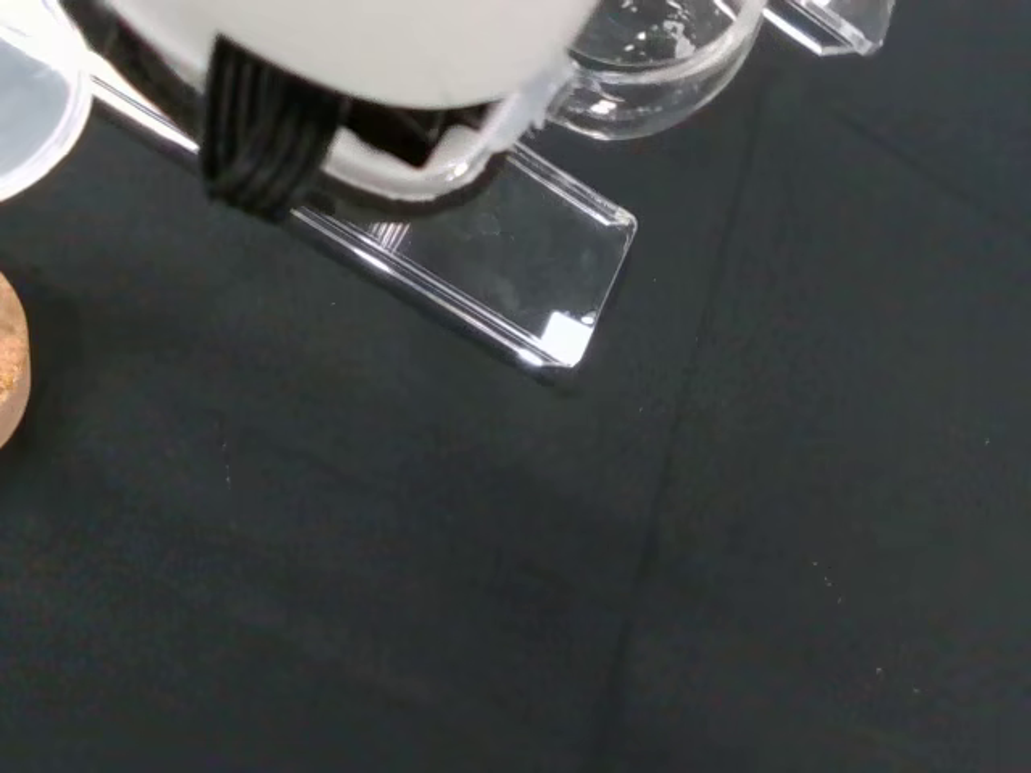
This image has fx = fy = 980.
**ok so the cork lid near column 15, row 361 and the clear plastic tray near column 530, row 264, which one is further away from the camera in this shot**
the clear plastic tray

